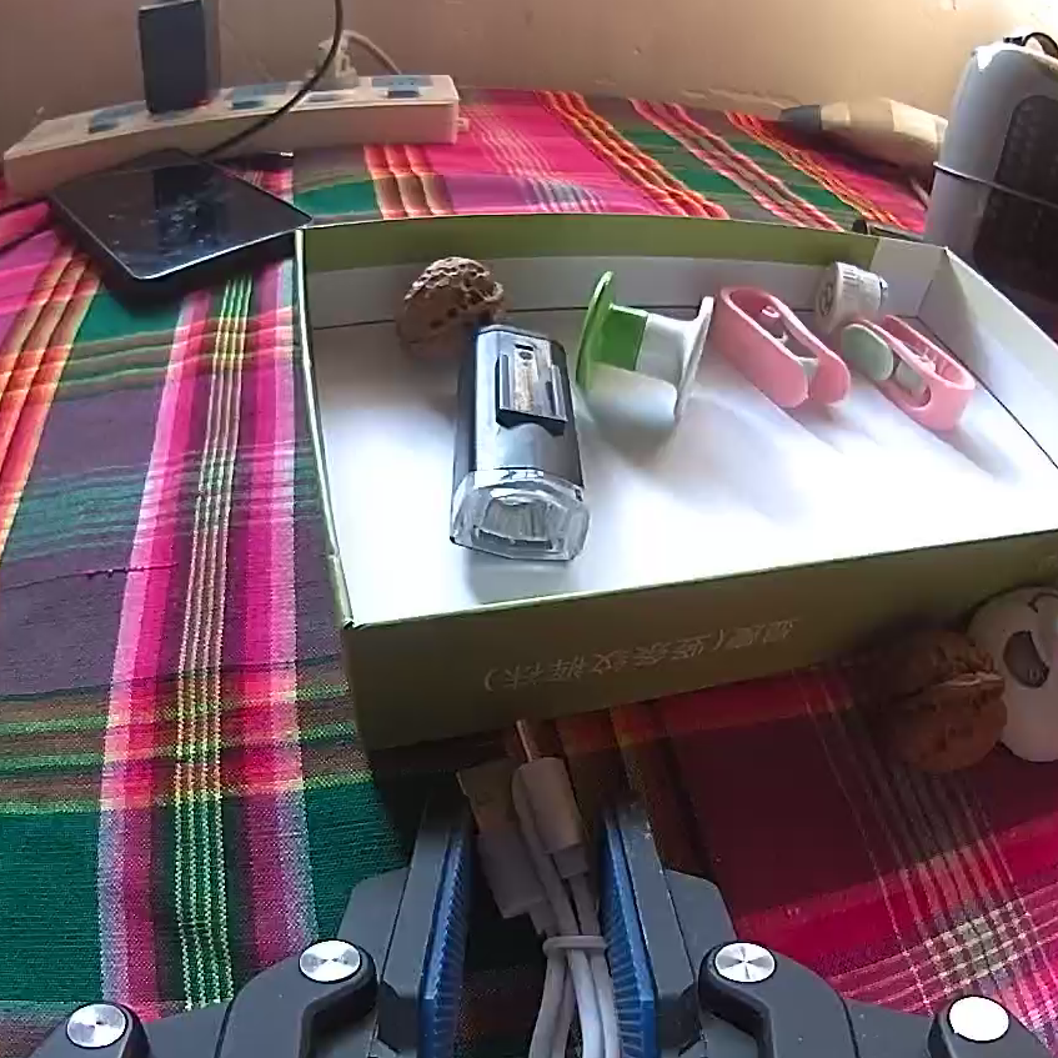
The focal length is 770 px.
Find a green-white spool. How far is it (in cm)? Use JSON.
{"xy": [641, 352], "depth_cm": 19.0}
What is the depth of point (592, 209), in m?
0.292
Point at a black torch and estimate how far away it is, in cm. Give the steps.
Location: (516, 446)
Edges: (455, 439), (579, 447)
Size in the image = √((579 - 455)² + (447 - 439)²) = 124 px
Real size ≈ 2.6 cm
Distance = focal length × real size / size in the image = 770 × 2.6 / 124 = 16.1 cm
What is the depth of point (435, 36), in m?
0.427
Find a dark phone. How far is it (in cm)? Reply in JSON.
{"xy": [179, 215], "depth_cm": 25.3}
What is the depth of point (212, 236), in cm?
24.0
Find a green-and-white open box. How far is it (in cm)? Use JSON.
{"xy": [660, 646], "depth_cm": 13.0}
